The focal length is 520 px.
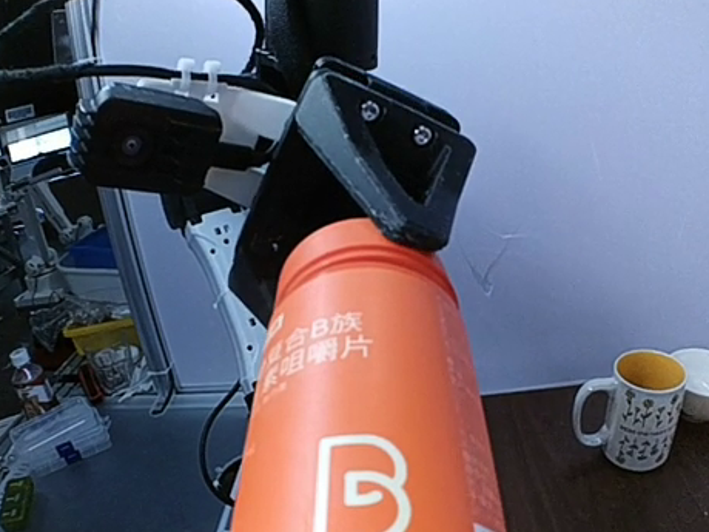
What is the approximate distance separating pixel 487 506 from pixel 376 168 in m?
0.098

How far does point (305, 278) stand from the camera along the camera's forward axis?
124mm

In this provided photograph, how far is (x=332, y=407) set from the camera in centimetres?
8.6

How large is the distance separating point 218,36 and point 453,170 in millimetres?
557

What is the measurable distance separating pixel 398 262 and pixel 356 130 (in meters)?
0.055

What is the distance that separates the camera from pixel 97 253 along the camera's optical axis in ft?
3.000

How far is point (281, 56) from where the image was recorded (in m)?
0.250

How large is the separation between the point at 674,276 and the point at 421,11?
1.735 feet

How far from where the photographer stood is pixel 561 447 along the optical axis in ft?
1.898

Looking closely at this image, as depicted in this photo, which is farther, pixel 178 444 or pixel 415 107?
pixel 178 444

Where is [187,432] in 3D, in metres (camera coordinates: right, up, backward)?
(-0.240, -0.235, -0.695)

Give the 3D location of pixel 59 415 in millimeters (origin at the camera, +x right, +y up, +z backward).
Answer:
(-432, -211, -659)

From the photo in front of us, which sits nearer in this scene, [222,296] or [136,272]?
[222,296]

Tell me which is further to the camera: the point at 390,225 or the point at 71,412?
the point at 71,412

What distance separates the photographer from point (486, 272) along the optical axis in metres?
0.713

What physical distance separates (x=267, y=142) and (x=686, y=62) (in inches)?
26.18

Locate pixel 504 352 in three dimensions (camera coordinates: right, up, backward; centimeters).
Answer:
(22.3, -12.7, -74.9)

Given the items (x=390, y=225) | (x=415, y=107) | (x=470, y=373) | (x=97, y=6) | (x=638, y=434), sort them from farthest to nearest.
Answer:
(x=97, y=6)
(x=638, y=434)
(x=415, y=107)
(x=390, y=225)
(x=470, y=373)

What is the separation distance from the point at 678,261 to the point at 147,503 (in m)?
0.814

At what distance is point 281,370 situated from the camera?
10.1 centimetres

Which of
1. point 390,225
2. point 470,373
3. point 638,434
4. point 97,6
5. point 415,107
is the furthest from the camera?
point 97,6

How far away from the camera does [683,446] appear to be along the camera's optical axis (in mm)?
532

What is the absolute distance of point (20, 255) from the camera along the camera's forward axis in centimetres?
370.4
